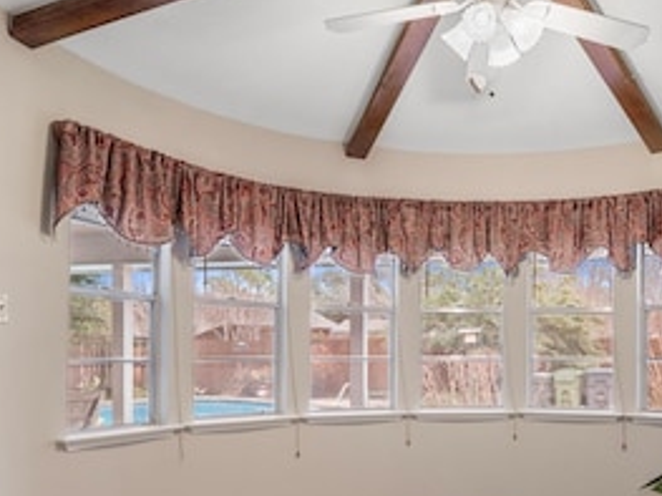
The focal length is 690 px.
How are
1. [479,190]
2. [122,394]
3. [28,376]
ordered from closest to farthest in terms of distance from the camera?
[28,376] < [122,394] < [479,190]

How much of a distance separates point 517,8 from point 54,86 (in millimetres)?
2024

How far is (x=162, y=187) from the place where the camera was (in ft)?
12.1

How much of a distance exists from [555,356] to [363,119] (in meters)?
1.89

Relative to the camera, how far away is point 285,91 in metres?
4.00

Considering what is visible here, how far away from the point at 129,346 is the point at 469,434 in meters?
2.06

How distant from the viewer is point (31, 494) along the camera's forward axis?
3.06m

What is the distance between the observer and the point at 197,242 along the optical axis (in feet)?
12.6

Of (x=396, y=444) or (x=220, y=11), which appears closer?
(x=220, y=11)

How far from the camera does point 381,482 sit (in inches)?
168

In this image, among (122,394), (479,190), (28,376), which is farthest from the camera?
(479,190)

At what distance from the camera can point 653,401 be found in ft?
12.9

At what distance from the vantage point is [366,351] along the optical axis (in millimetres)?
4483

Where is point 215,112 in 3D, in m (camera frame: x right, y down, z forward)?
(-0.56, -0.70, 4.05)

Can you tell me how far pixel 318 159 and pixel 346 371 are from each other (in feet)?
4.32

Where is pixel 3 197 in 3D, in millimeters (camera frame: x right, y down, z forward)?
(-1211, -163, 3073)

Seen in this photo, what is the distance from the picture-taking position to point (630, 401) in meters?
3.97

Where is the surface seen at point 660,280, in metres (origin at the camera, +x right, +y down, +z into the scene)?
(2.05, 0.19, 4.00)

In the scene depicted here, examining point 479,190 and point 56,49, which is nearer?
point 56,49

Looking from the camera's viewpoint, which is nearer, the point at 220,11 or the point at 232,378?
the point at 220,11

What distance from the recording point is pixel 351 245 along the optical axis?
433 cm

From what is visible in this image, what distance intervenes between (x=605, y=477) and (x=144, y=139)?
3192mm

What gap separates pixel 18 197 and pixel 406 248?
210 centimetres
